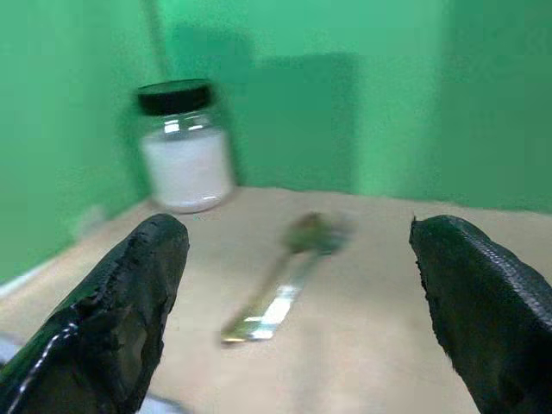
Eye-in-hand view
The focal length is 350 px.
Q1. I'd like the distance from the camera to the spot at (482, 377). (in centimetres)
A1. Around 7.0 cm.

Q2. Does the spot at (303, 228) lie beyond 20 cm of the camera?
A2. yep

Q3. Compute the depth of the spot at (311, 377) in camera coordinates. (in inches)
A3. About 9.5 in.

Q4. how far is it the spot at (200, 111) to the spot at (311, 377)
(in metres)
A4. Estimated: 0.310 m.

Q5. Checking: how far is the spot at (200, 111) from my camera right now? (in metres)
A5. It's roughly 0.415 m from the lens.

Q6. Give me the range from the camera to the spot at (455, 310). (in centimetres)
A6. Looks like 7.8 cm.

